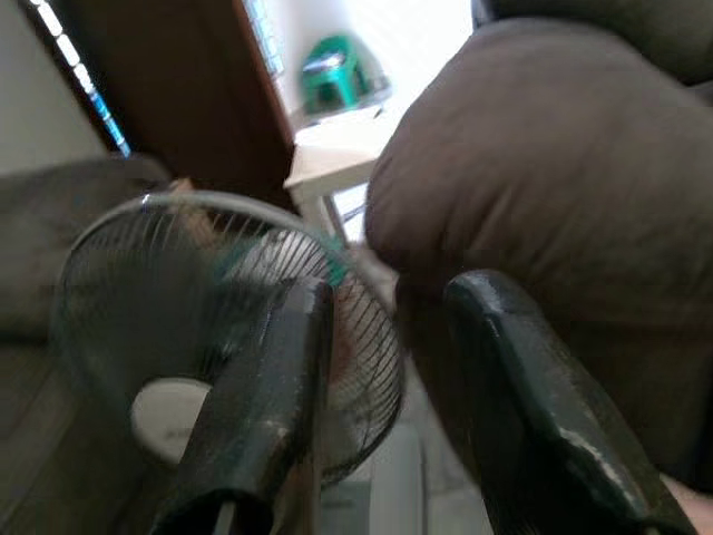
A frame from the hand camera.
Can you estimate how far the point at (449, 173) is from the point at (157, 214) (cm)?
23.0 centimeters
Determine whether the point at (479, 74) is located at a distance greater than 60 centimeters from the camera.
no
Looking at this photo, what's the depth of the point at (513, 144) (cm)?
24.7 centimeters
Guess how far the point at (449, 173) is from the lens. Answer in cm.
25.5 centimeters
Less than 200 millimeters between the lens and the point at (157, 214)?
no
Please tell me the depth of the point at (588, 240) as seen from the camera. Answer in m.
0.228 meters
